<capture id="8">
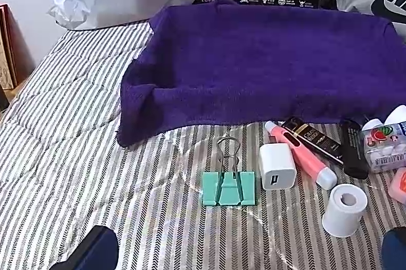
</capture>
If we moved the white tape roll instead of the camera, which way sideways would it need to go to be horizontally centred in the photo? left
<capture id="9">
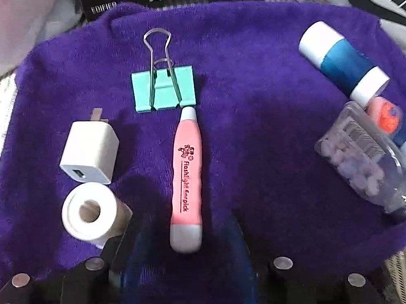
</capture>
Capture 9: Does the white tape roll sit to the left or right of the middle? left
